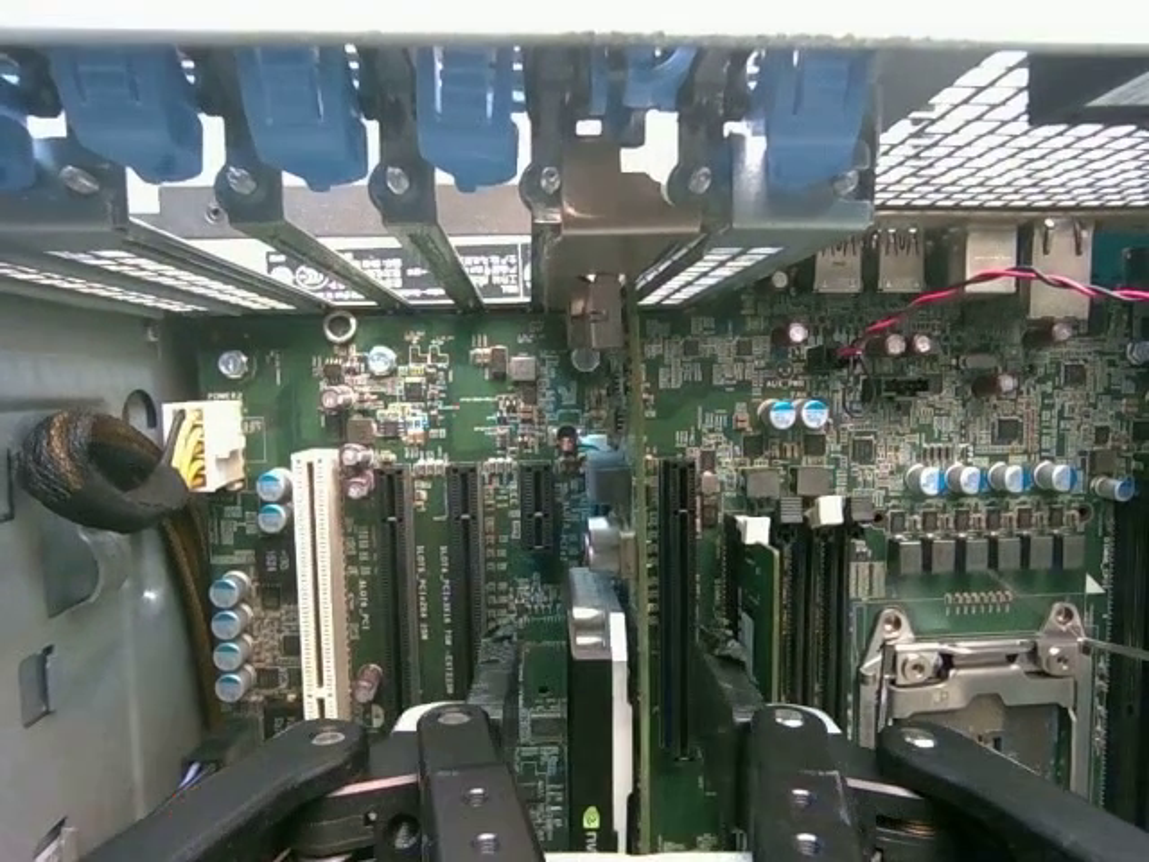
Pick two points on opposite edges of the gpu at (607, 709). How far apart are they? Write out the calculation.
Actual span: about 1.2 cm
Edges: (570, 709), (631, 709)
Span in pixels = 631 - 570 = 61 px
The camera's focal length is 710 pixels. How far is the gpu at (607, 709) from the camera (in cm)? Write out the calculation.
Distance = focal length * actual span / span in pixels = 710 * 1.2 / 61 = 14.0 cm
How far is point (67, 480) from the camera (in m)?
0.138
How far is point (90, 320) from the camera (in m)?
0.163
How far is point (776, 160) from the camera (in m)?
0.090
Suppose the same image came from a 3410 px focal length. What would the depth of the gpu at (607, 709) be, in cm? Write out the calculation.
Distance = focal length * actual span / span in pixels = 3410 * 1.2 / 61 = 67.1 cm
